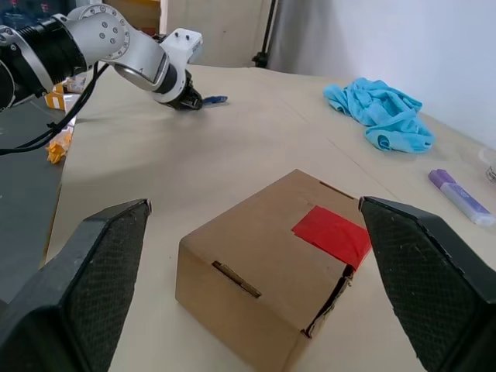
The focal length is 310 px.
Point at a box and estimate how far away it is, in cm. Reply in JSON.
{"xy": [260, 287], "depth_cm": 17.2}
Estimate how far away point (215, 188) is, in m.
0.34
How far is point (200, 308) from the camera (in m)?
0.20
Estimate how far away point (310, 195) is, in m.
0.26
